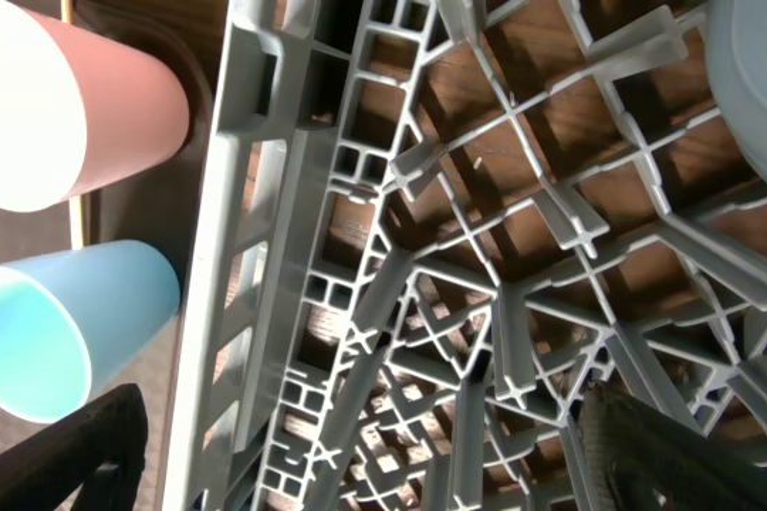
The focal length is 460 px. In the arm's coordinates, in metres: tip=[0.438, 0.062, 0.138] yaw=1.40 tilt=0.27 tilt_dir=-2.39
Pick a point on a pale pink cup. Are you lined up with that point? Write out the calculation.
Pale pink cup: at (53, 107)
Going straight down, the gripper lands at: (428, 257)
Error right in the image ≈ -0.132 m
Error up in the image ≈ 0.066 m
Image right, in the arm's axes = (cos(yaw), sin(yaw)) = (cos(1.40), sin(1.40)) = (0.170, 0.985)
Image up, in the arm's axes = (-sin(yaw), cos(yaw)) = (-0.985, 0.170)
Move = error right × image right + error up × image up = -0.132 × (0.170, 0.985) + 0.066 × (-0.985, 0.170) = (-0.087, -0.119) m
Goal = tip + move = (0.438, 0.062) + (-0.087, -0.119) = (0.351, -0.057) m
Length of the move = √((-0.087)² + (-0.119)²) = 0.147 m
Lined up (within 0.02 m)? 0.147 ≥ 0.02, so no
